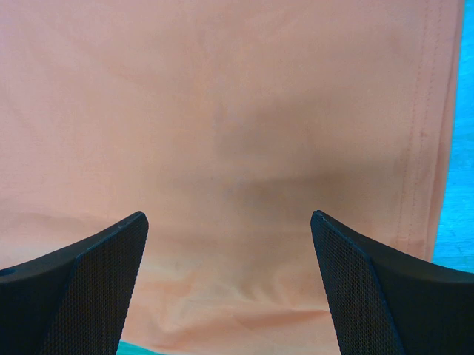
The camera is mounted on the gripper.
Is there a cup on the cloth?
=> No, there isn't.
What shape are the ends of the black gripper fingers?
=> Pointed with rounded tips
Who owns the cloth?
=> I can't tell who owns the cloth from this photo.
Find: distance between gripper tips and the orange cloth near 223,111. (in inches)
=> 3.3
